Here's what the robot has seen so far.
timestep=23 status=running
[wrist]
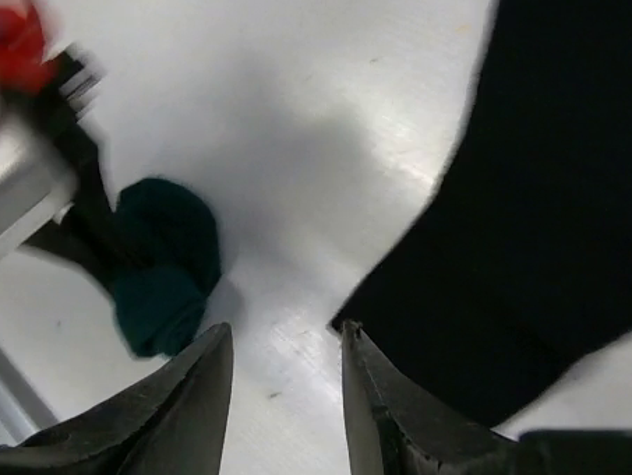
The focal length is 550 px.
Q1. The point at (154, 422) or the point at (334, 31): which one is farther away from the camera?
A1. point at (334, 31)

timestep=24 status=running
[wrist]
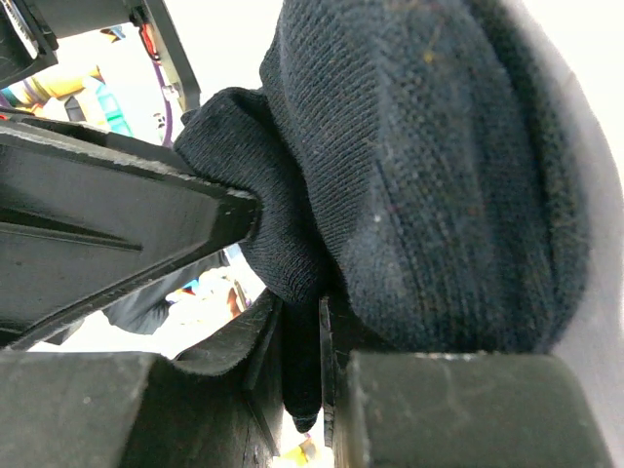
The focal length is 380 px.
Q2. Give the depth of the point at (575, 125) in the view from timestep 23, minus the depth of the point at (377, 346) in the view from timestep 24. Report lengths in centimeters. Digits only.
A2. 15.9

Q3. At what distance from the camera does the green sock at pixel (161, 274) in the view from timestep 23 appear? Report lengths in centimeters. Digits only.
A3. 28.3

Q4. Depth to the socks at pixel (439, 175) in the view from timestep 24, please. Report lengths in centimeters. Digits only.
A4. 7.2

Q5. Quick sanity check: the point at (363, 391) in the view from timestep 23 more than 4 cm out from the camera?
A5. yes

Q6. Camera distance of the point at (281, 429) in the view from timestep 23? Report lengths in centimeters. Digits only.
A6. 27.3

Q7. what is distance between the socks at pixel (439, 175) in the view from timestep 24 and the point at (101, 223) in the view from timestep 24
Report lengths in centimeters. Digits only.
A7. 9.0

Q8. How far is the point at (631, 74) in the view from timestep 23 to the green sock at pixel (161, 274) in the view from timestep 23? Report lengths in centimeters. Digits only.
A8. 23.3

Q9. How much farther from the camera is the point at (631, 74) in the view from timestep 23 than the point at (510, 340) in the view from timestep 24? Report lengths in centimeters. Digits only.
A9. 15.5

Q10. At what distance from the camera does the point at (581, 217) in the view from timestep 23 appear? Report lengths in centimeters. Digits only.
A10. 22.8

